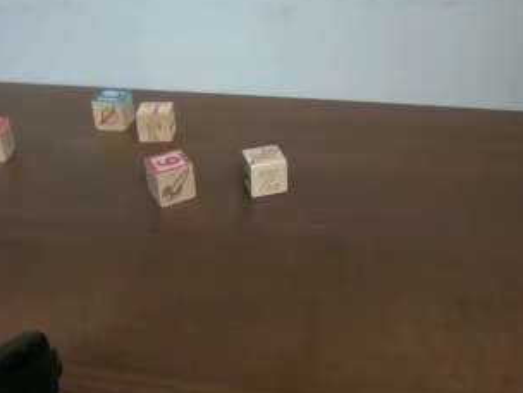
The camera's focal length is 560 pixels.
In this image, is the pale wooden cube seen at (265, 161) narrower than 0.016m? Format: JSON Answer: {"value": false}
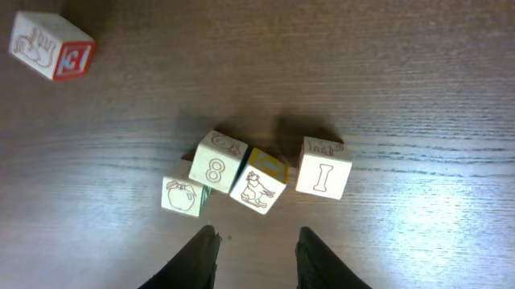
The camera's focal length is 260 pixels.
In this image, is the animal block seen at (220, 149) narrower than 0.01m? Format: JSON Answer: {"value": false}
